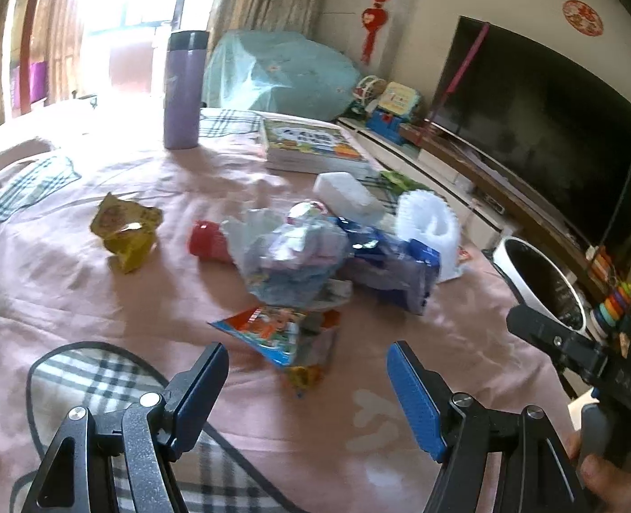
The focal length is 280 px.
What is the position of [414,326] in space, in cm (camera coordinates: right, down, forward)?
(8.5, 5.9, 22.2)

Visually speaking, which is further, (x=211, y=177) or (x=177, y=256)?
(x=211, y=177)

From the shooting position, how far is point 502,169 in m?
1.06

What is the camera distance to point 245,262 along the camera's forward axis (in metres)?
0.17

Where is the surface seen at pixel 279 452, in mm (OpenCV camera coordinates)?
(-19, 107, 124)

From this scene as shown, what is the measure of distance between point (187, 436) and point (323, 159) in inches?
15.00

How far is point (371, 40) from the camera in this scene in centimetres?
145.4

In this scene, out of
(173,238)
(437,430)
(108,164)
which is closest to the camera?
(437,430)

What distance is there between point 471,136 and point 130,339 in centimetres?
153.4

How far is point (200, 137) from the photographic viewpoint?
16.85 inches

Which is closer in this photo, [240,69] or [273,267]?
[273,267]

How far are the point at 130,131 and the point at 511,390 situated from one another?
27.01 inches

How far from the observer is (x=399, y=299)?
8.29 inches

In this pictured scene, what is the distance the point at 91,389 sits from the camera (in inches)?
4.44

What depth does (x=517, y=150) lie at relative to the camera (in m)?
0.98

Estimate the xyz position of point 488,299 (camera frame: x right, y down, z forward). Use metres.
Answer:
(0.203, 0.047, 0.276)

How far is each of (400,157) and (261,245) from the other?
133.8cm

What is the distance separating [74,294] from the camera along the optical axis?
0.16m

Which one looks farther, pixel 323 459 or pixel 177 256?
pixel 177 256

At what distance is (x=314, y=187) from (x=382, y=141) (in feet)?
3.99

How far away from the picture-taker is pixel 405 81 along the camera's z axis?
1.50m

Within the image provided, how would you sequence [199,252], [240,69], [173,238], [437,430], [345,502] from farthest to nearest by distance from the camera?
[240,69] → [173,238] → [199,252] → [345,502] → [437,430]

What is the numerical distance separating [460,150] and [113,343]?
1.50 metres
